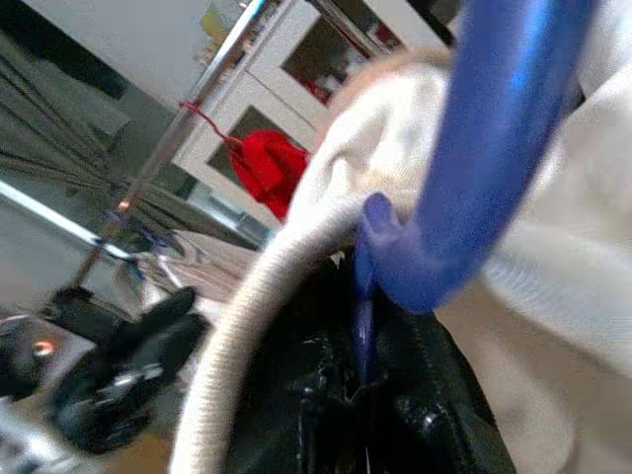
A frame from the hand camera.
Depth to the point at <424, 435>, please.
~5.5 centimetres
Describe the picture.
A tilted close-up shows a blue curved plastic piece, a cream cord-like loop, pale fabric and a shiny black surface, with a metal rail, a red item and white cabinets behind.
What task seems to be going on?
It looks like the robot may be handling clothes or hangers near a rail, but the exact task is unclear.
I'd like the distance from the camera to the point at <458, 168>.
~5.5 centimetres
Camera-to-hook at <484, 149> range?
~5.3 centimetres
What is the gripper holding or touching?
It seems to be at a blue curved plastic piece, possibly a hanger, though the contact is not clear.
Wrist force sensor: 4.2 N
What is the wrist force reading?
The wrist force sensor reads 4.2 N.
